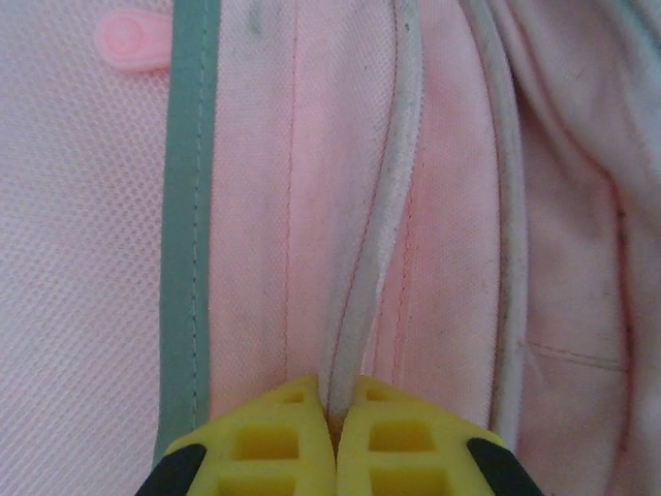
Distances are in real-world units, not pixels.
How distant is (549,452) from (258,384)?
2.92 inches

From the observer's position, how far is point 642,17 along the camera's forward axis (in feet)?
0.275

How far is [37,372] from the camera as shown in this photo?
0.083 m

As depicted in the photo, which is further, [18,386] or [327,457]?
[18,386]

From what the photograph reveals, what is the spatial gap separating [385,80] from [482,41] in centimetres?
3.3

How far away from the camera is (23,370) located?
0.083 metres

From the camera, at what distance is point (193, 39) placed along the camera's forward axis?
0.290 ft

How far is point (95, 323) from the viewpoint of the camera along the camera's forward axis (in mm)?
86

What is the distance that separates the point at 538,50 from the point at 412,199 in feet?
0.152

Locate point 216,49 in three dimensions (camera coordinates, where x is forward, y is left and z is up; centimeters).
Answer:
(8.9, 2.5, 4.4)

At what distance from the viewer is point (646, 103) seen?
8.4cm

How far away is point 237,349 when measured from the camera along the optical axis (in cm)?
8.6

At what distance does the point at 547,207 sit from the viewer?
10.0 cm

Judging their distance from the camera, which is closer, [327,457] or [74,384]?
[327,457]

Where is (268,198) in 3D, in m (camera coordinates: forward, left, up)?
(0.088, 0.014, 0.010)

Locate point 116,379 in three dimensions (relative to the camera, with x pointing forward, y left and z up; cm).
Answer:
(8.6, 4.6, -2.8)

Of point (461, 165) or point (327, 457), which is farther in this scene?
point (461, 165)

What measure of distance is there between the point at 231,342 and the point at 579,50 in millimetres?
101

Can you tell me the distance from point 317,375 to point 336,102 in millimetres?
57

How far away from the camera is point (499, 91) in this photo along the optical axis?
0.310 feet
